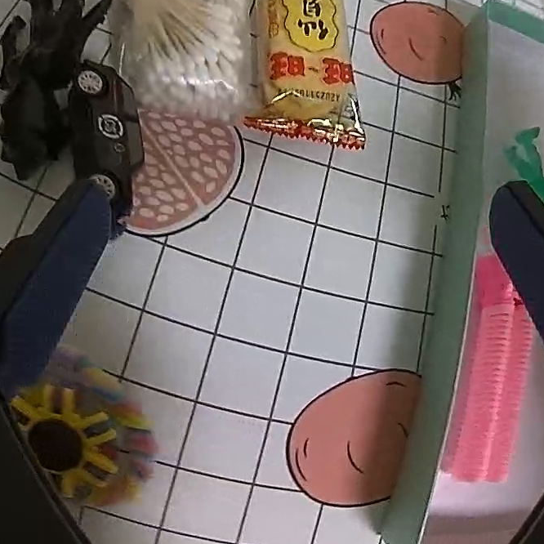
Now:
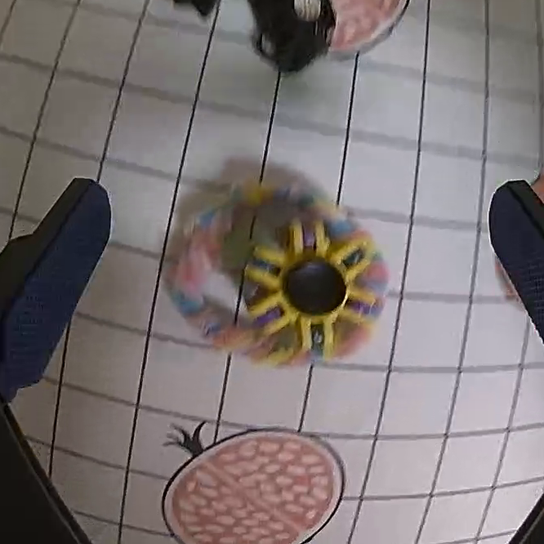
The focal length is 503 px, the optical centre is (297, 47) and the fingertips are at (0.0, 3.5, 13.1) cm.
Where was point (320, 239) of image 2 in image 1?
[67, 404]
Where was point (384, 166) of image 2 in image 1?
[174, 348]
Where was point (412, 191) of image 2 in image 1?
[199, 376]
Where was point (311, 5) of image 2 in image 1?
[105, 190]
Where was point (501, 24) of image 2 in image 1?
[333, 220]
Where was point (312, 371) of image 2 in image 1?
[83, 510]
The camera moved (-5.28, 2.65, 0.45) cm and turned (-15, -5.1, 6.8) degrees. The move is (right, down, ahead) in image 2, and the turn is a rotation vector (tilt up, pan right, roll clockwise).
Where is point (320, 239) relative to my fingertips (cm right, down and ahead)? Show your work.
Same point in image 1: (67, 404)
Lens distortion: too large to triangulate
Depth by eye: about 13.4 cm
Right of the camera: about 0.6 cm
Down from the camera: about 5.4 cm
Offset = (right, down, depth) - fingertips = (0.6, 5.4, 13.4) - (0.0, 3.5, 13.1) = (0.6, 1.9, 0.3) cm
Would the fingertips close on that exact spot? no
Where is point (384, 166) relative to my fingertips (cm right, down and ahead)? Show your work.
Same point in image 1: (174, 348)
Lens distortion: too large to triangulate
Depth by eye: about 18.6 cm
Right of the camera = (x - centre x) * depth / focal length = (384 - 297) * 18.6 / 503 = 3.2 cm
Down from the camera = (y - centre y) * depth / focal length = (166 - 47) * 18.6 / 503 = 4.4 cm
Offset = (right, down, depth) - fingertips = (3.2, 4.4, 18.6) - (0.0, 3.5, 13.1) = (3.2, 0.9, 5.5) cm
Would the fingertips close on that exact spot? no
